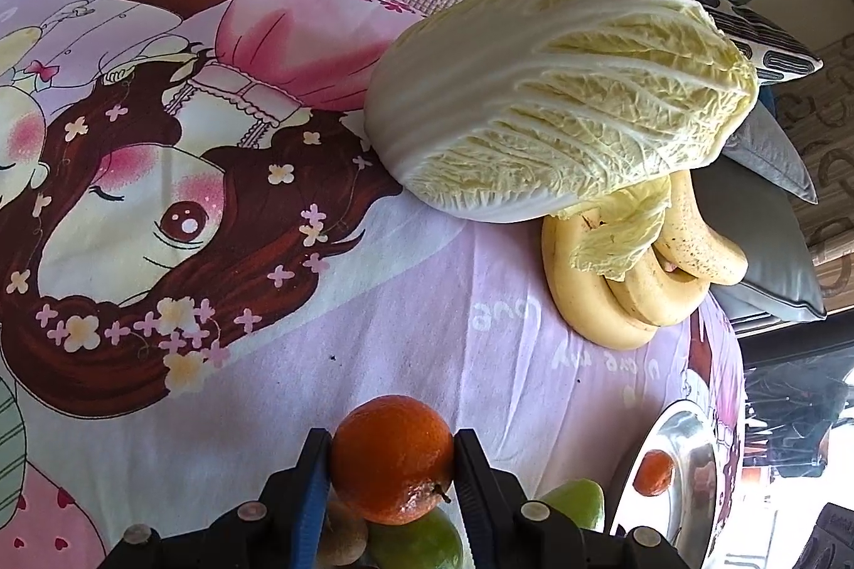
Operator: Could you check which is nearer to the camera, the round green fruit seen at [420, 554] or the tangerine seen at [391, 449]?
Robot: The tangerine
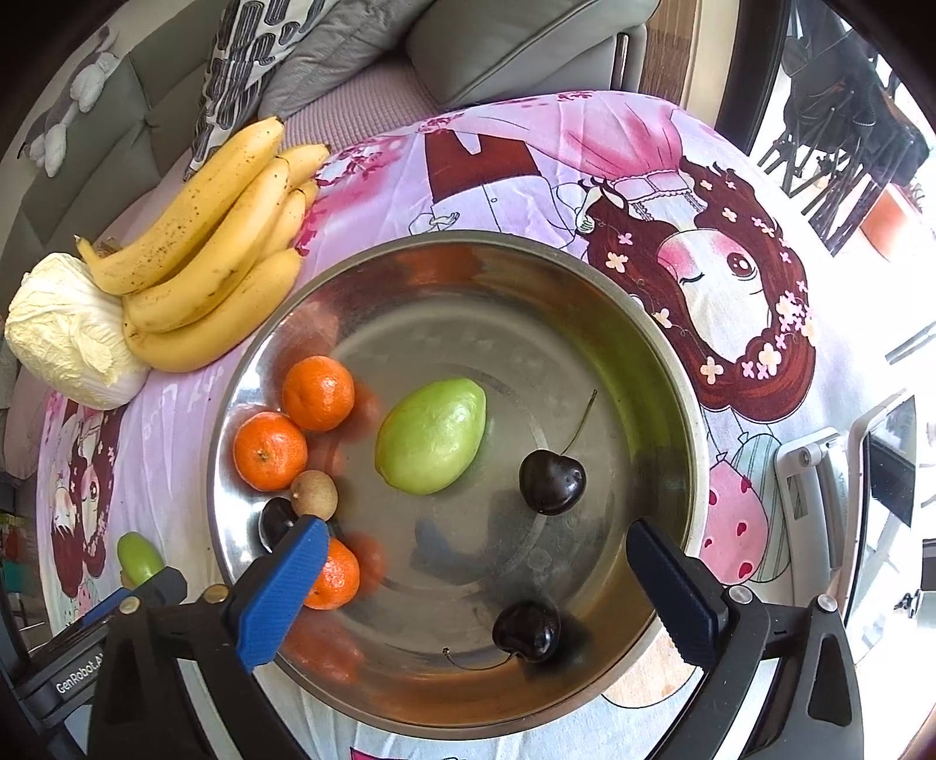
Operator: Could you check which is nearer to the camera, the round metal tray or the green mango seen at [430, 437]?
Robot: The green mango
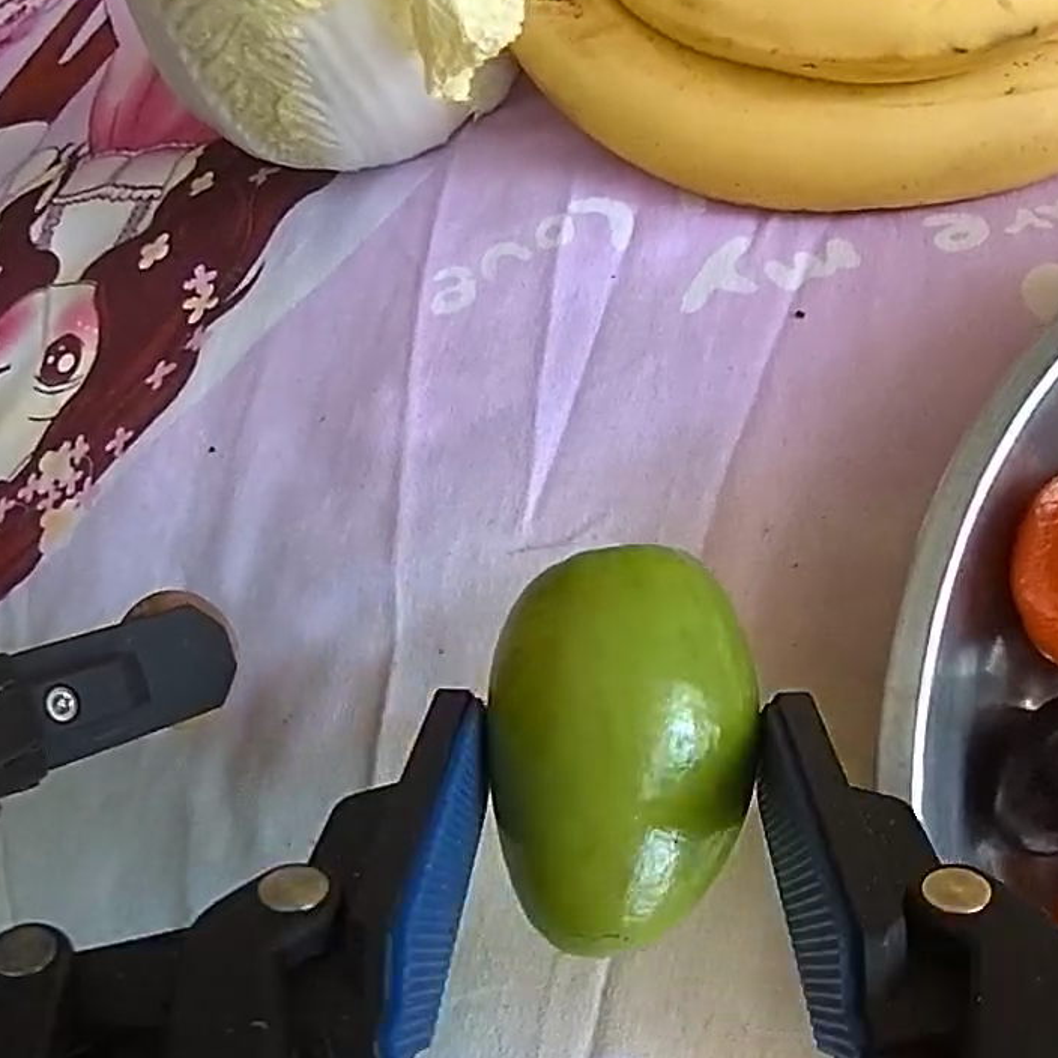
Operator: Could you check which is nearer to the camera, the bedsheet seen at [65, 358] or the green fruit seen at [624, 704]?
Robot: The green fruit
